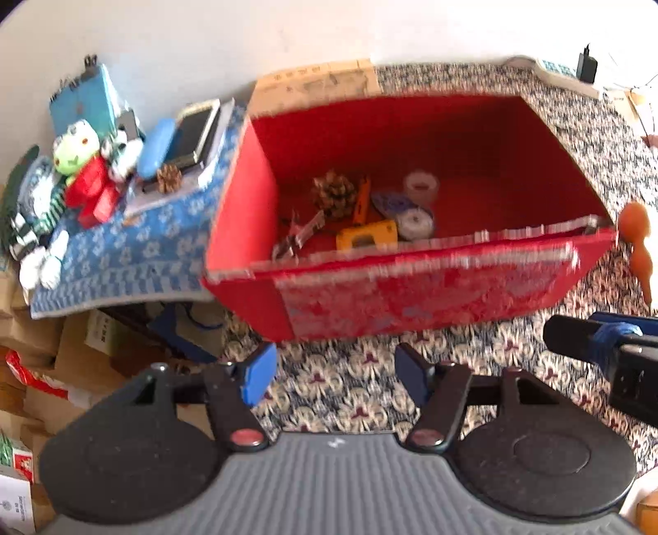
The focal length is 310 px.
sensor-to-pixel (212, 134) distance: 49.9 centimetres
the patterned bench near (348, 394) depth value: 24.9 centimetres
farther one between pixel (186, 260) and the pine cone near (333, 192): pixel (186, 260)
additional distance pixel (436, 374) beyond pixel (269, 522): 6.3 centimetres
